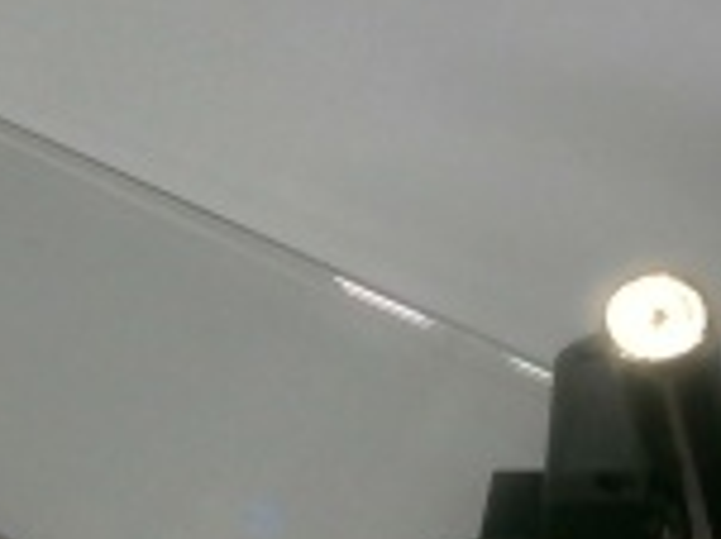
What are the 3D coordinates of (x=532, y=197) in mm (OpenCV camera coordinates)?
(25, -10, 148)

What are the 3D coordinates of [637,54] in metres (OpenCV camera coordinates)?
(0.041, -0.032, 0.154)

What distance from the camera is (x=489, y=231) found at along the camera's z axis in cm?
14.8

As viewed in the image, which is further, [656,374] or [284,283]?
[284,283]

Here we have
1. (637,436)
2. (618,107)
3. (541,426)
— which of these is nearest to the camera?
(637,436)

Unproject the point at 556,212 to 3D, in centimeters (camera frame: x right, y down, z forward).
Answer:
(2.8, -0.8, 14.5)

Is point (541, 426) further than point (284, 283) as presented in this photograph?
No

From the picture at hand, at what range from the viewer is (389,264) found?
15.2cm

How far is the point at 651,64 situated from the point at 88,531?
0.339ft

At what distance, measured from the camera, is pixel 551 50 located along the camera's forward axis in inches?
6.32

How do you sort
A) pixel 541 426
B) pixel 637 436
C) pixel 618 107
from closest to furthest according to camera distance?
pixel 637 436 < pixel 541 426 < pixel 618 107

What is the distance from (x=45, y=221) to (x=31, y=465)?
44 millimetres

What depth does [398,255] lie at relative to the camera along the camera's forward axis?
0.499 feet

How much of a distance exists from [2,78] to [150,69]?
3.1cm

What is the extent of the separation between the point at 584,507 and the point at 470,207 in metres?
0.08

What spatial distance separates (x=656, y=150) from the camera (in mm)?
143

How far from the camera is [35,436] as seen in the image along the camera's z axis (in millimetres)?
161

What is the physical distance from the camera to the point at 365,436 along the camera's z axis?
13.9 cm

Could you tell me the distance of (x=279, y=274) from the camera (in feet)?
0.52

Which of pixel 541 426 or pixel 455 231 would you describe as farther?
pixel 455 231

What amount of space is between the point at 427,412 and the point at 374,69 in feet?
0.20

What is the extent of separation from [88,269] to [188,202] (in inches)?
0.73

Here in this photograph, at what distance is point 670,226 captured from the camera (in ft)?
0.45
